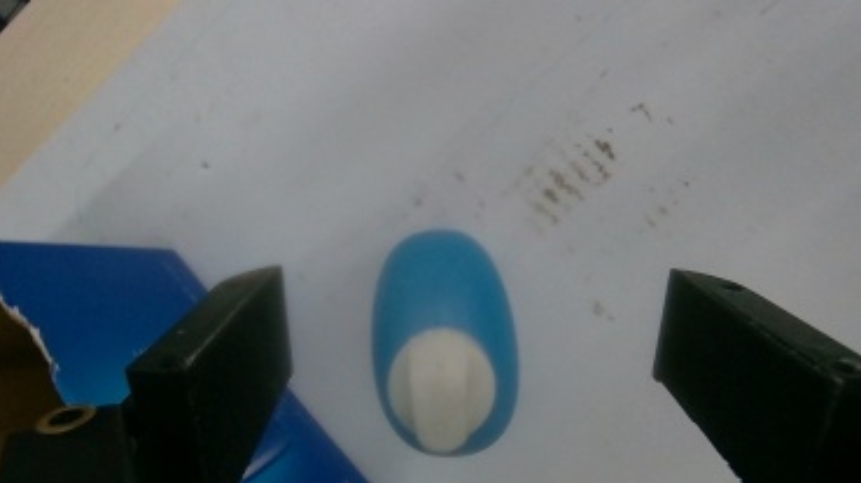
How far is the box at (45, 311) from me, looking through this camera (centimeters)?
Approx. 21.0 centimeters

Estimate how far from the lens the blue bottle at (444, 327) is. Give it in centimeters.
Approx. 16.2 centimeters

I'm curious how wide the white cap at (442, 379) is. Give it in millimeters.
Approx. 33 millimeters

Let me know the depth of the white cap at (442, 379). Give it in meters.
Approx. 0.150 meters

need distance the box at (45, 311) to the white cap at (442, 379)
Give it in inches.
Approx. 6.9 inches

